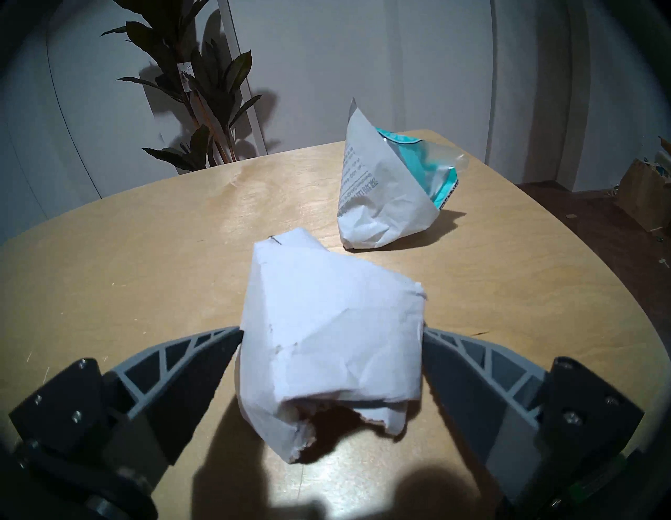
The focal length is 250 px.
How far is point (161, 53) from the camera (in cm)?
81.6
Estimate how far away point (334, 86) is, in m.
1.32
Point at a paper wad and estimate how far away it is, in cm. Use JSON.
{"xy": [331, 324], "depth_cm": 9.1}
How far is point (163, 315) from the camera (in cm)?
17.3
